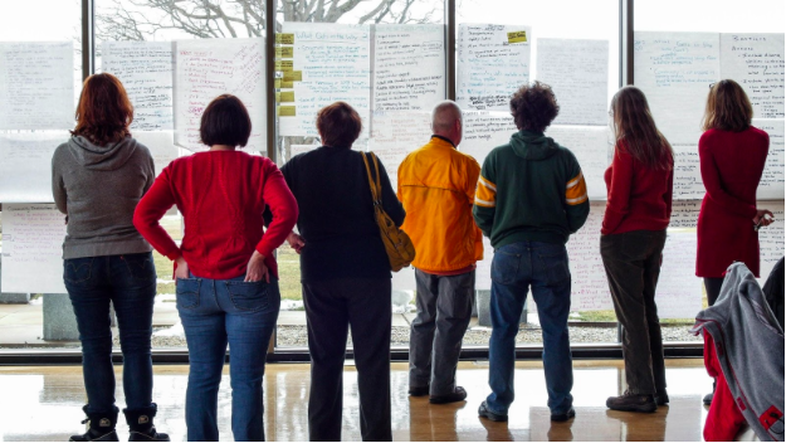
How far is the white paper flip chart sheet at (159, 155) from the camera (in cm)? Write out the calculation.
Edges: (133, 131), (158, 175)
True size ≈ 29.8 cm
Size in pixels = √((158 − 133)² + (175 − 131)²) = 51 px
Focal length ≈ 810 px
Depth = focal length × true size / size in pixels = 810 × 29.8 / 51 = 473.3 cm
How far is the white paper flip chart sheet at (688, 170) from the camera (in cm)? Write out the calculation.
Edges: (688, 143), (689, 199)
True size ≈ 34.4 cm
Size in pixels = √((689 − 688)² + (199 − 143)²) = 56 px
Depth = focal length × true size / size in pixels = 810 × 34.4 / 56 = 497.6 cm
